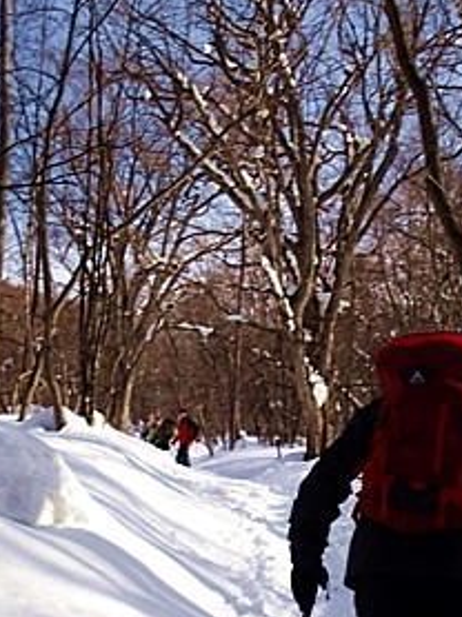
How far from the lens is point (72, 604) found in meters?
3.57

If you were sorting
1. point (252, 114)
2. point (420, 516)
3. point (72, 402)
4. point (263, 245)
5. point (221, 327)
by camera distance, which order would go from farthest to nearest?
point (221, 327) > point (72, 402) > point (263, 245) > point (252, 114) > point (420, 516)

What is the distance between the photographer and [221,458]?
2478 centimetres

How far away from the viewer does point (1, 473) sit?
14.5ft

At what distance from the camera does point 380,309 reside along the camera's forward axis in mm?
34193

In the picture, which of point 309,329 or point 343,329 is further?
point 343,329

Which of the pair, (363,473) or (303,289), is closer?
(363,473)

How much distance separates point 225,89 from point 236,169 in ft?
6.54

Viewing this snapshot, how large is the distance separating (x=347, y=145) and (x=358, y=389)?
72.3 ft

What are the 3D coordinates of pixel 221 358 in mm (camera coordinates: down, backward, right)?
(2994, -43622, -579)

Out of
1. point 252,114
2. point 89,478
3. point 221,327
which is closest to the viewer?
point 89,478

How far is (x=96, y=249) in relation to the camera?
13.0m

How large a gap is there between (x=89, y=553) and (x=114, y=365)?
15.8 metres

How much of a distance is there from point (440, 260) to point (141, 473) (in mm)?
17596

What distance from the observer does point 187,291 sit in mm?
23744

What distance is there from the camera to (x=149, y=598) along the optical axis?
4.42m

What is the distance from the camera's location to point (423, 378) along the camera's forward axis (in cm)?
242

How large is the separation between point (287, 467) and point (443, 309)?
33.5ft

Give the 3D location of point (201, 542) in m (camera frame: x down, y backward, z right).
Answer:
(2.41, -7.41, -0.31)

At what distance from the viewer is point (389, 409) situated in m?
2.48

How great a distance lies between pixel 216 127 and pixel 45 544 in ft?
43.2

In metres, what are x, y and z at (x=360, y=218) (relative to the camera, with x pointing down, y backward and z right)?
(-1.87, -16.73, 2.81)

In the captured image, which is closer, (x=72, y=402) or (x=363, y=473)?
(x=363, y=473)
